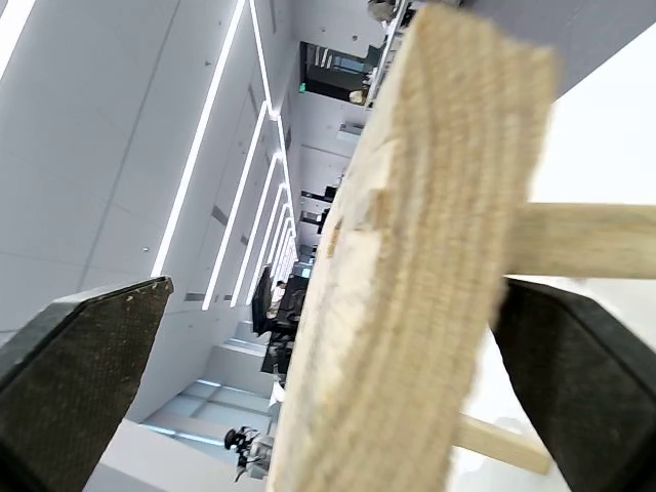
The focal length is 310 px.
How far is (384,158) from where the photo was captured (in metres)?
0.068

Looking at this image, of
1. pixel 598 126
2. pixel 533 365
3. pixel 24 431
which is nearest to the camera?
pixel 24 431

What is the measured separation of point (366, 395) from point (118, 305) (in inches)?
2.40

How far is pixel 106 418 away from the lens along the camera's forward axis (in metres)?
0.070

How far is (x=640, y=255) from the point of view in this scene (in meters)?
0.077

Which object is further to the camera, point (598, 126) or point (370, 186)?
point (598, 126)

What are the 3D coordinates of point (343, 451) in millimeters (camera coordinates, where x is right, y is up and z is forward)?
(4, -38, 63)

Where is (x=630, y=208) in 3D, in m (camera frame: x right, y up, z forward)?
(0.079, 0.015, 0.079)

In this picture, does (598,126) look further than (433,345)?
Yes

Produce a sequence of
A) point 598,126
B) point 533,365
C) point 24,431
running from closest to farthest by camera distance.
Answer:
point 24,431 → point 533,365 → point 598,126

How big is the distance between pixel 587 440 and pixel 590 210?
2.15 inches

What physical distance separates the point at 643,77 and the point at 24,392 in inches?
17.35

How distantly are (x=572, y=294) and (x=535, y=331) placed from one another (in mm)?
11

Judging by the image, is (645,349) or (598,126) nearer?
(645,349)

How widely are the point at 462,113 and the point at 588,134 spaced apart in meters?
0.366

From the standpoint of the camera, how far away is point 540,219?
7.9 centimetres

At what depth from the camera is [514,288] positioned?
78 mm

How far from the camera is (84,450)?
0.209 feet

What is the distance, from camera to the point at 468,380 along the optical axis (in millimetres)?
61

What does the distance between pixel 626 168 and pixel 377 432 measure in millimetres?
348

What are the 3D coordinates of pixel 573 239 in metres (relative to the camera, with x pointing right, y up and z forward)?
(0.063, 0.007, 0.078)

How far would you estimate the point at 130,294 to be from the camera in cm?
7.9

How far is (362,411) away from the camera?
0.207ft
